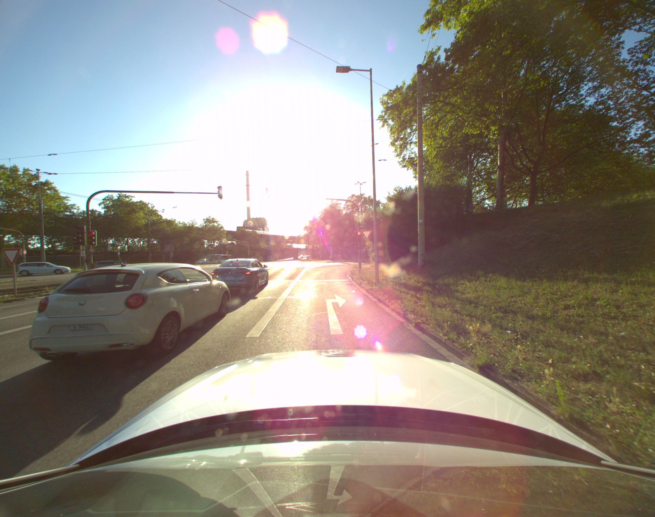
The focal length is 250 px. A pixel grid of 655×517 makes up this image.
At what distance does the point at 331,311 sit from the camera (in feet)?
22.2

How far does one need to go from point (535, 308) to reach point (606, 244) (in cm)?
459

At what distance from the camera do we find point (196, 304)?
4.94 meters

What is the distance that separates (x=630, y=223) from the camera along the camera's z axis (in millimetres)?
8007

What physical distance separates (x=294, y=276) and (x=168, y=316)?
13.4 metres

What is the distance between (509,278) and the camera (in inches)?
285

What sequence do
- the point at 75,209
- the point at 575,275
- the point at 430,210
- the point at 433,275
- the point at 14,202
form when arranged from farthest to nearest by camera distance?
the point at 75,209
the point at 14,202
the point at 430,210
the point at 433,275
the point at 575,275

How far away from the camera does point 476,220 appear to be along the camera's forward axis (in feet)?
62.6

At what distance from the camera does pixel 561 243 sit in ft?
29.2

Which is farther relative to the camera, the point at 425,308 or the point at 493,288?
the point at 493,288

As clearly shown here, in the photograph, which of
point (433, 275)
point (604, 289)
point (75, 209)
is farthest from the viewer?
point (75, 209)

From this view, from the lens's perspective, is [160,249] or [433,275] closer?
[433,275]

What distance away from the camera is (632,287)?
4.68 meters

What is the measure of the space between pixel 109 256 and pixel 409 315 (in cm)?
10437

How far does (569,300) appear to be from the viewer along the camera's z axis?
196 inches

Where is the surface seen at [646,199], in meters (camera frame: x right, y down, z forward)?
(11.52, -2.09, 8.99)

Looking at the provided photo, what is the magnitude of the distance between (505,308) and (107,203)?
84418 mm

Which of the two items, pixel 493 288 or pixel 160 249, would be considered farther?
pixel 160 249

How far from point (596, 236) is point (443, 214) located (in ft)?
26.9

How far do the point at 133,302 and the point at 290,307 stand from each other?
160 inches

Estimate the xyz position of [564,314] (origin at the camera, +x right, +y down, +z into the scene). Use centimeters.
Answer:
(433, 106, 457)

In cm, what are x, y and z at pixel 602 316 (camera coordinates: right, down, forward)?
(462, 100, 418)

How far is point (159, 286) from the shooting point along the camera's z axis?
4.02 metres
